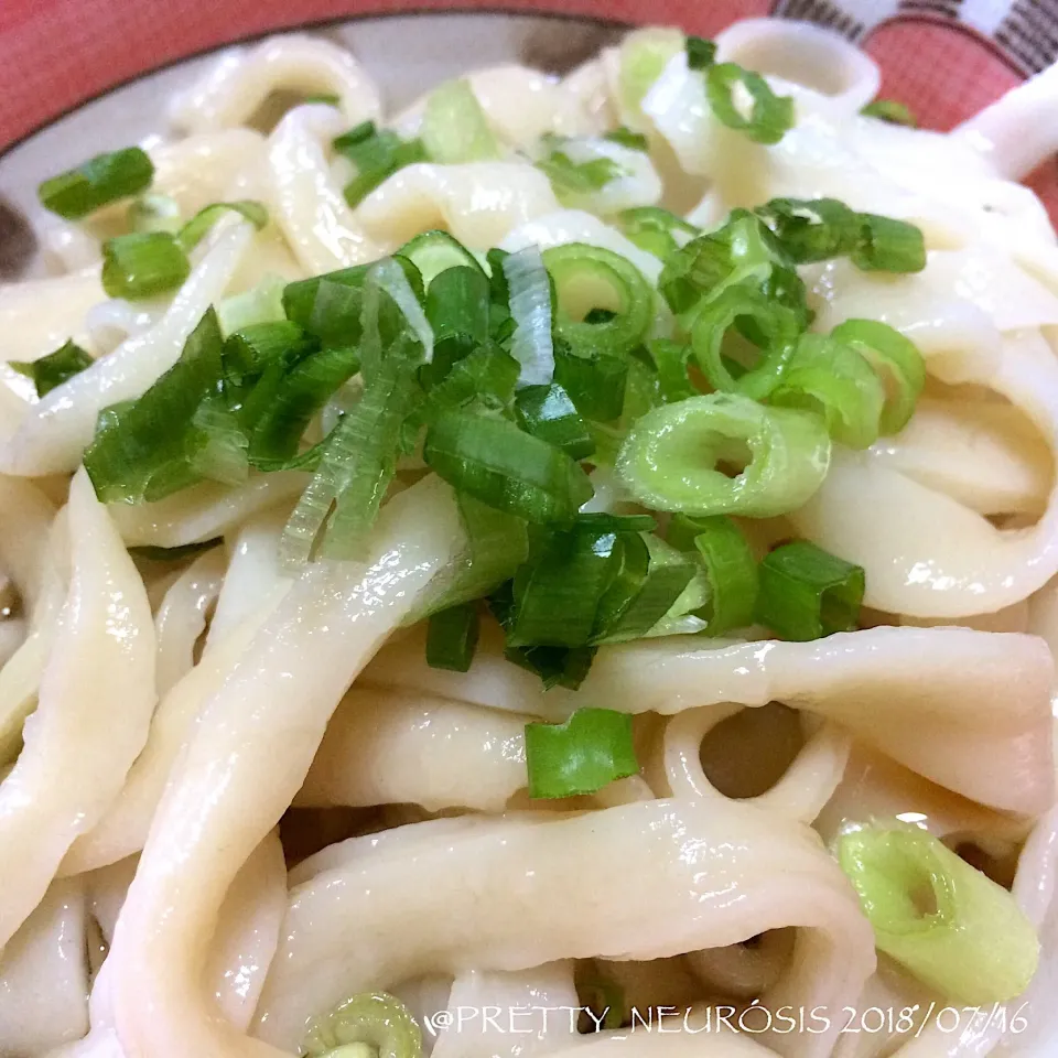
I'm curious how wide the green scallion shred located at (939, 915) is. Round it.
About 1 centimeter
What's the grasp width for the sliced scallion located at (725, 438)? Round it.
About 1 centimeter
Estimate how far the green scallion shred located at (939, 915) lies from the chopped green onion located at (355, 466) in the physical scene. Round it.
About 6 centimeters
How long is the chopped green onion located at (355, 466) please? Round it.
About 2 centimeters
